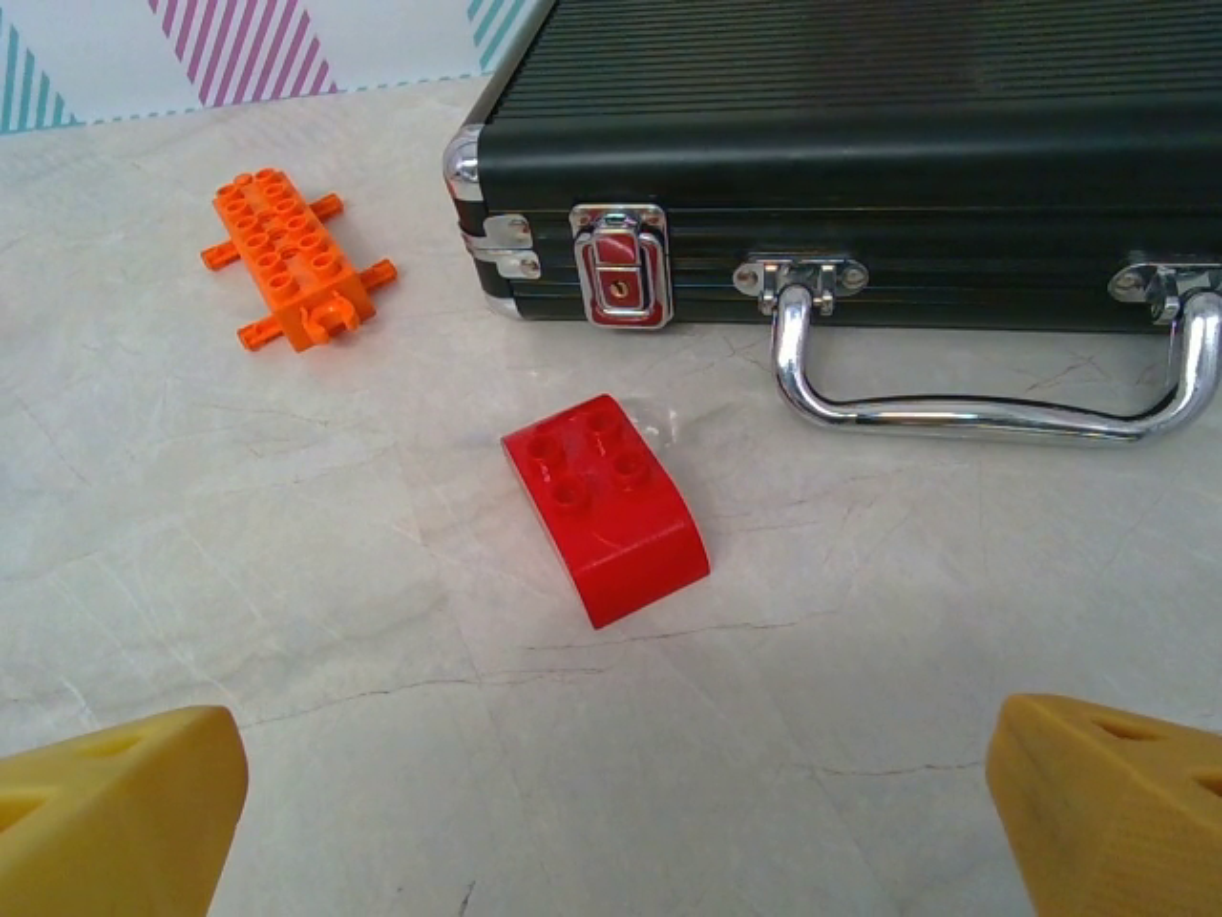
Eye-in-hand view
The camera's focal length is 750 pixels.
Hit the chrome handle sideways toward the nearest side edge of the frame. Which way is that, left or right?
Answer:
right
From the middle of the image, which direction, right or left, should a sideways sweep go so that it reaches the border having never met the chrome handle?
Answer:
left
